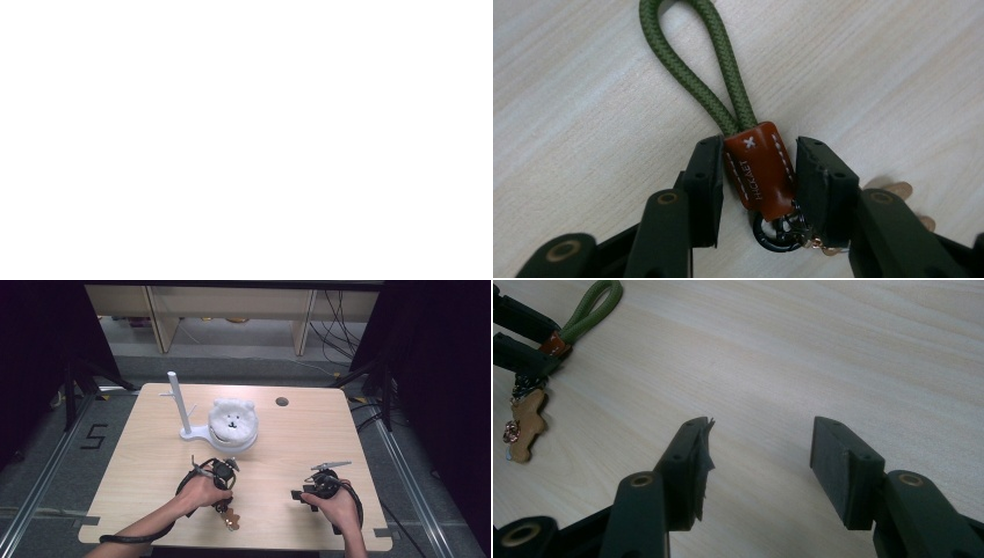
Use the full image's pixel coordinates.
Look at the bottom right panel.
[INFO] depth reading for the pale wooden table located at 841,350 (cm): 14
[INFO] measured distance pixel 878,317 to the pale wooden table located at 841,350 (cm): 3
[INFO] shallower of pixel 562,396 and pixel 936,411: pixel 936,411
